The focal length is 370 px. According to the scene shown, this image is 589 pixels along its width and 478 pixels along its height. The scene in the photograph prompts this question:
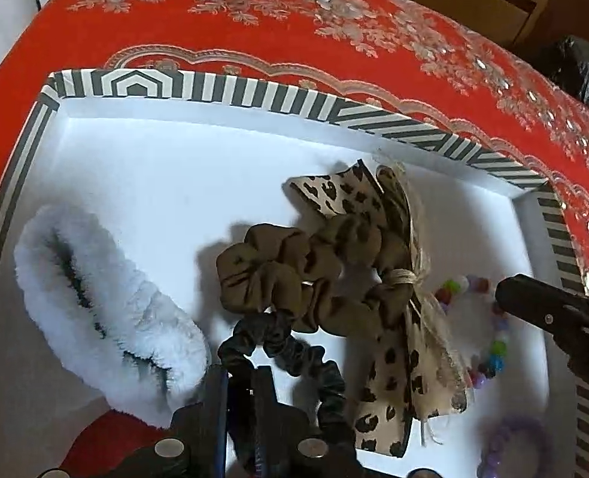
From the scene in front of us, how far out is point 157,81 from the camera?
16.1cm

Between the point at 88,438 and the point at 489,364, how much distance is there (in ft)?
0.66

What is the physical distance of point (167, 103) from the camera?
0.17 meters

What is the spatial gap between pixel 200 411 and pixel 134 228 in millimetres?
99

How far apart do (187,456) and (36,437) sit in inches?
3.68

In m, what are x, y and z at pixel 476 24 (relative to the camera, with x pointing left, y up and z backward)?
(-0.464, 0.538, -0.721)

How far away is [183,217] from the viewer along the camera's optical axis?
164 millimetres

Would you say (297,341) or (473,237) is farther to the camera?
(473,237)

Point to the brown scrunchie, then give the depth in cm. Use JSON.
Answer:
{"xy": [303, 277], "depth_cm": 14.7}

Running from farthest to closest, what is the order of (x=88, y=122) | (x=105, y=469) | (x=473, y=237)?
(x=473, y=237) > (x=88, y=122) > (x=105, y=469)

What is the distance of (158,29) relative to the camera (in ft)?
0.75

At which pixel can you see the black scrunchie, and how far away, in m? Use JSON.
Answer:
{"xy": [285, 361], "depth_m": 0.143}

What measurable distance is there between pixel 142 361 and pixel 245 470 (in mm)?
61

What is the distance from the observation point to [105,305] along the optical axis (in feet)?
0.32

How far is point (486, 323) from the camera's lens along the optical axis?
7.74 inches

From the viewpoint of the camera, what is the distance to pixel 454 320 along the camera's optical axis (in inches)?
7.43

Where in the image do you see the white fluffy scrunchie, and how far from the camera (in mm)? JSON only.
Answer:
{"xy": [105, 313], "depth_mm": 98}

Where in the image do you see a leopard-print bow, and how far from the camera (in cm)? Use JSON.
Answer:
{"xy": [398, 319], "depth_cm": 14.8}

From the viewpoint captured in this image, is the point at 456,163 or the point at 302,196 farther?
the point at 456,163

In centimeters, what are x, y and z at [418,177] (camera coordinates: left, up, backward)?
(-7.9, 4.0, -22.5)

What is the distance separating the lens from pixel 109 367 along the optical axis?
0.09 meters

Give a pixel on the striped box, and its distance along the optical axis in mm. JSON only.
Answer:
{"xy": [183, 88], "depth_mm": 168}
